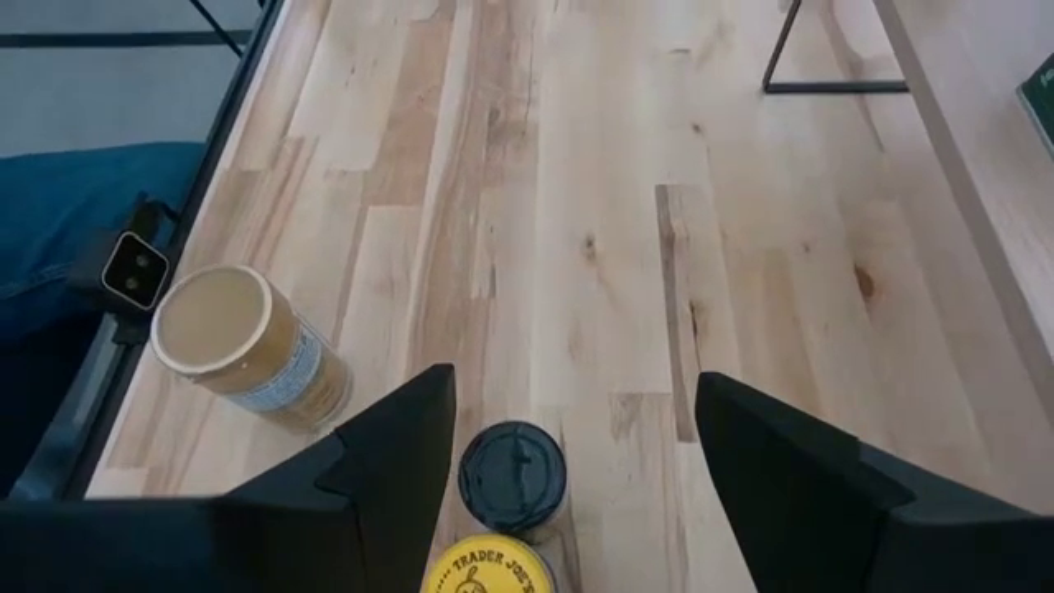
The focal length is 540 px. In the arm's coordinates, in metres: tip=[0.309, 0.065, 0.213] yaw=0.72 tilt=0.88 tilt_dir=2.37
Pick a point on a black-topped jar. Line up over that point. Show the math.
Black-topped jar: at (514, 466)
Spot straight below the gripper: (583, 526)
Offset right in the picture ≈ -0.028 m
Offset up in the picture ≈ 0.010 m
Picture right, in the arm's axes = (cos(yaw), sin(yaw)) = (cos(0.72), sin(0.72)) = (0.752, 0.659)
Picture up, in the arm's axes = (-sin(yaw), cos(yaw)) = (-0.659, 0.752)
Move = offset right × picture right + offset up × picture up = -0.028 × (0.752, 0.659) + 0.010 × (-0.659, 0.752) = (-0.028, -0.011) m
New position = tip + move = (0.309, 0.065) + (-0.028, -0.011) = (0.281, 0.054) m
Distance to move = √((-0.028)² + (-0.011)²) = 0.030 m
Already lined up (within 0.02 m)? 0.030 ≥ 0.02, so no
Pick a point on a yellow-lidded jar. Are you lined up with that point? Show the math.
Yellow-lidded jar: at (488, 565)
Spot straight below the gripper: (583, 526)
Offset right in the picture ≈ -0.037 m
Offset up in the picture ≈ -0.026 m
Picture right, in the arm's axes = (cos(yaw), sin(yaw)) = (cos(0.72), sin(0.72)) = (0.752, 0.659)
Picture up, in the arm's axes = (-sin(yaw), cos(yaw)) = (-0.659, 0.752)
Move = offset right × picture right + offset up × picture up = -0.037 × (0.752, 0.659) + (-0.026) × (-0.659, 0.752) = (-0.011, -0.044) m
New position = tip + move = (0.309, 0.065) + (-0.011, -0.044) = (0.298, 0.021) m
Distance to move = √((-0.011)² + (-0.044)²) = 0.045 m
Lined up (within 0.02 m)? 0.045 ≥ 0.02, so no
